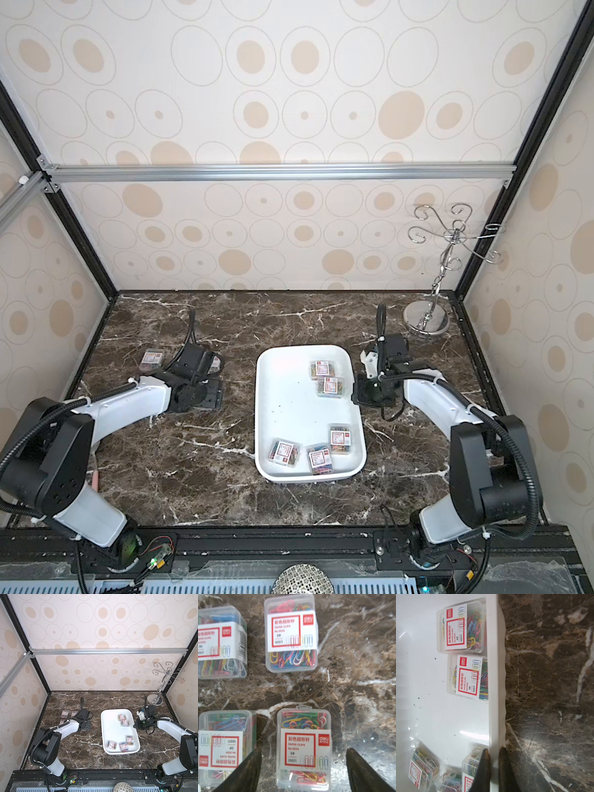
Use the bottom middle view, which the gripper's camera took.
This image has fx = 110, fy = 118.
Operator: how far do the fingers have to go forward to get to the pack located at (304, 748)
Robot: Around 9 mm.
